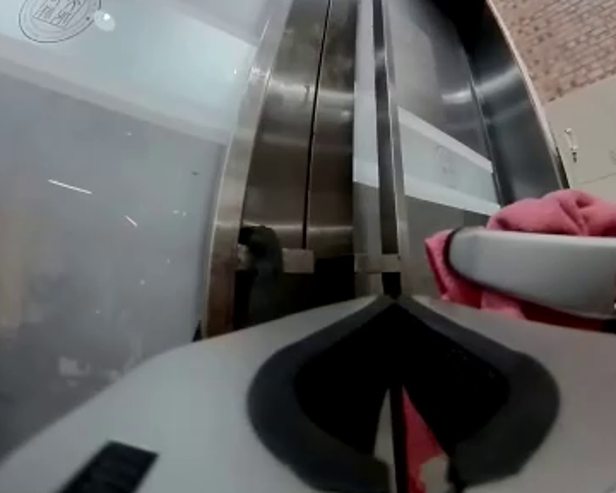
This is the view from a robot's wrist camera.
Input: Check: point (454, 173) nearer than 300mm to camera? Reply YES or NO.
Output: NO
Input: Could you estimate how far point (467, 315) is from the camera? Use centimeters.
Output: The camera is 8.7cm from point (467, 315).
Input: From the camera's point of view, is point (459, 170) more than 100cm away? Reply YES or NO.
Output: NO
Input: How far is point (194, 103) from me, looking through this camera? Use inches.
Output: About 12.7in.
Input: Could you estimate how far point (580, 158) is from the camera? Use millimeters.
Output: Depth: 642mm.
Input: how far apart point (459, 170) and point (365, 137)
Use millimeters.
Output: The distance is about 410mm.
